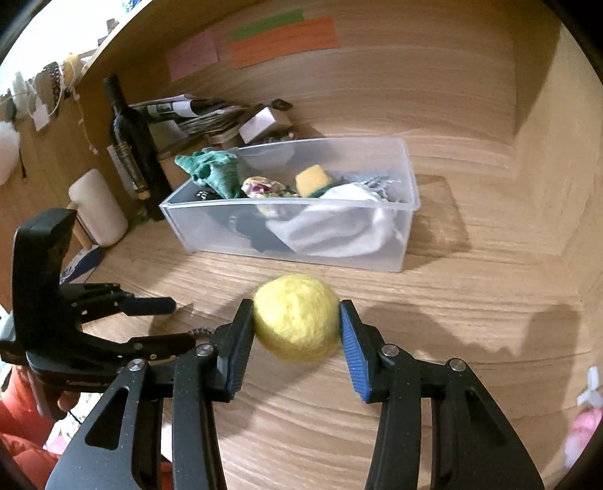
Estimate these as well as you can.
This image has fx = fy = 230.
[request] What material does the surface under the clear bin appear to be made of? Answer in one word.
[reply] Wood
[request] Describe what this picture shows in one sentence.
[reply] A black gripper holds a fuzzy yellow ball in front of a clear plastic bin of assorted soft items, with a dark bottle and a stack of papers nearby.
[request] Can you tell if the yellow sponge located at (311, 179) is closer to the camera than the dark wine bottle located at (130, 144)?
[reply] yep
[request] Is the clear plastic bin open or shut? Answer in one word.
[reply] Open
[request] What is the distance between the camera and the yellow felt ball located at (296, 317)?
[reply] about 4.0in
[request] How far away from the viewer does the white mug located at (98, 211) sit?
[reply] about 12.3in
